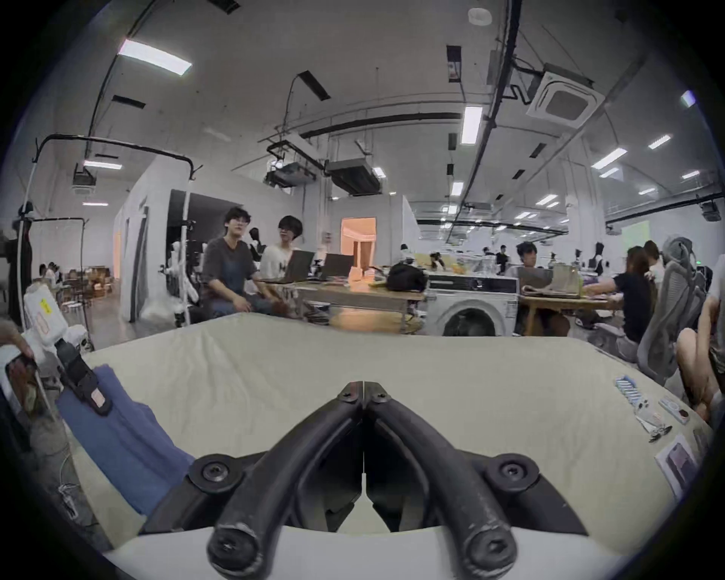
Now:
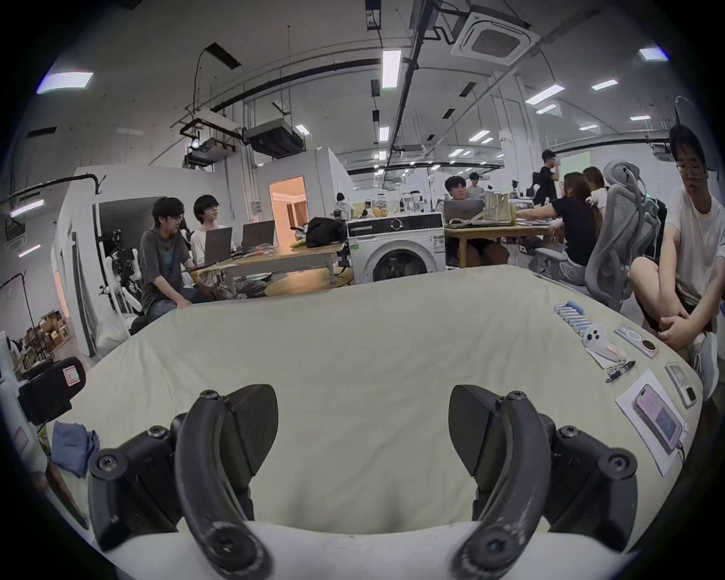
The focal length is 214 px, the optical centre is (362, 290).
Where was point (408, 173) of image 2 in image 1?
[473, 231]
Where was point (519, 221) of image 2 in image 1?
[584, 295]
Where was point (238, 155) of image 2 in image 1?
[318, 184]
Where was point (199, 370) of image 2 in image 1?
[276, 384]
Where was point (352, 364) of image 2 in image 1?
[447, 411]
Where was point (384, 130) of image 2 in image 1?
[458, 185]
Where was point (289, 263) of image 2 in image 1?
[364, 300]
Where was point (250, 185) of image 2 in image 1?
[324, 215]
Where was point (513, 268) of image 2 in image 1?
[578, 342]
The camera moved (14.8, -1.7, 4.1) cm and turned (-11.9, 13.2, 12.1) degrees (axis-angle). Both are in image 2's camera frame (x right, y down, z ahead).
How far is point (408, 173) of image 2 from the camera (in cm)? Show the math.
Match in image 1: (473, 231)
Lens distortion: too large to triangulate
Depth ≈ 679.2 cm
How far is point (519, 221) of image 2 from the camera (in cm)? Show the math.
Match in image 1: (584, 295)
Lens distortion: too large to triangulate
Depth ≈ 118.9 cm
